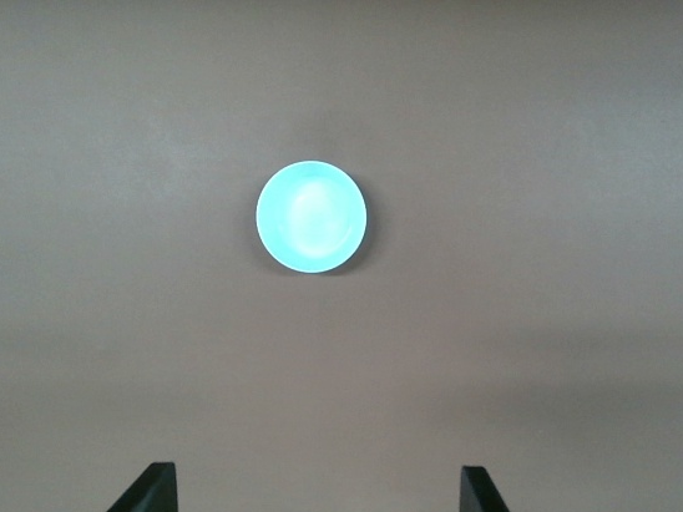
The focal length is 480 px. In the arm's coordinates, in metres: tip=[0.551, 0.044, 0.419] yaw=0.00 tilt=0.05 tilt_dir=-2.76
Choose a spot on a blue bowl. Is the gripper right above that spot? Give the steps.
Blue bowl: pixel (310, 206)
Spot straight below the gripper: (359, 303)
Offset right in the picture ≈ -0.053 m
Offset up in the picture ≈ 0.115 m
Picture right, in the arm's axes = (cos(yaw), sin(yaw)) = (cos(0.00), sin(0.00)) = (1.000, 0.000)
Picture up, in the arm's axes = (-sin(yaw), cos(yaw)) = (0.000, 1.000)
Move = offset right × picture right + offset up × picture up = -0.053 × (1.000, 0.000) + 0.115 × (0.000, 1.000) = (-0.053, 0.115) m
Target = tip + move = (0.551, 0.044) + (-0.053, 0.115) = (0.498, 0.159) m
Length of the move = √((-0.053)² + 0.115²) = 0.127 m
Lined up (within 0.02 m)? 0.127 ≥ 0.02, so no
